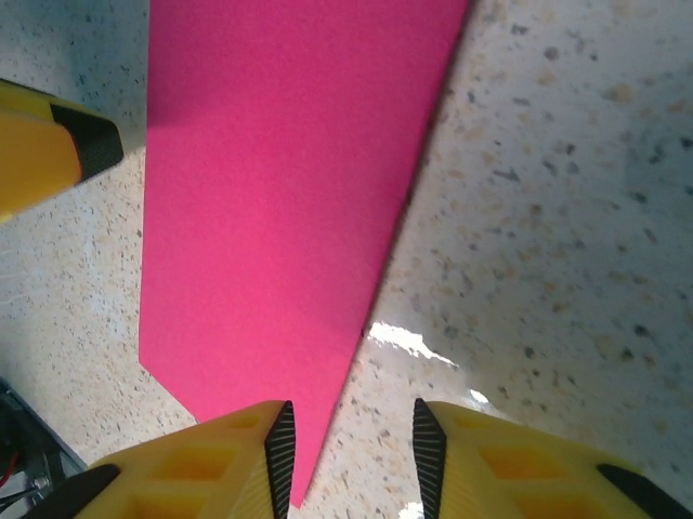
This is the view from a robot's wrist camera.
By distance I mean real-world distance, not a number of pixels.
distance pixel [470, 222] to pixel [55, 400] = 36.3 centimetres.
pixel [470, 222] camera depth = 9.2 centimetres.
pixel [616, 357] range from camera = 8.0 centimetres.
